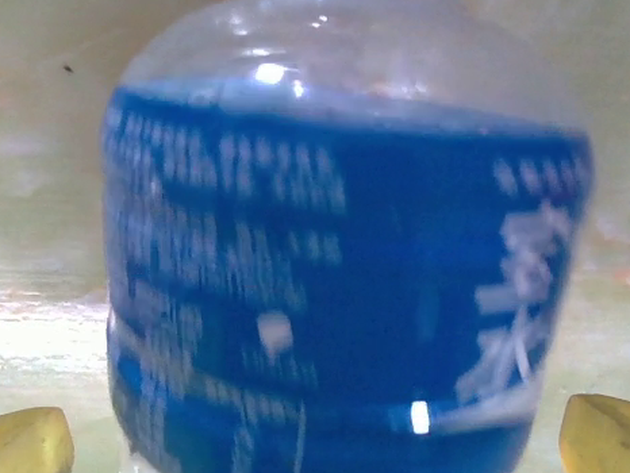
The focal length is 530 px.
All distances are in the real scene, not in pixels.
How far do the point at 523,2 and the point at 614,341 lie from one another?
8.2 cm

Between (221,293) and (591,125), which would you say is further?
(591,125)

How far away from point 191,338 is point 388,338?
0.030 m

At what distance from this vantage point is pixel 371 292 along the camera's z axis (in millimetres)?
81

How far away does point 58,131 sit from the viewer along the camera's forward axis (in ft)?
0.339

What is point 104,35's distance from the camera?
0.098m

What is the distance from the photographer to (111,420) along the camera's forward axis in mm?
128

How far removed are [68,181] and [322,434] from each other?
7.2cm

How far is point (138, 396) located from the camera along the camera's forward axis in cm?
8.7

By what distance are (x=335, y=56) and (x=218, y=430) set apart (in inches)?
2.64

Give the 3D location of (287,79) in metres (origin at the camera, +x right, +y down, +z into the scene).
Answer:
(-0.005, -0.028, 0.093)

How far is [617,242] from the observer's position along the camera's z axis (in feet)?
0.390

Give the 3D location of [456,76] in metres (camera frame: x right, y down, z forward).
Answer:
(0.027, -0.031, 0.100)

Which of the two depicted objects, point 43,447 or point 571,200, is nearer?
point 43,447

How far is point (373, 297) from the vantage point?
8.1 cm

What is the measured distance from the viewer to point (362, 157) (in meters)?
0.083
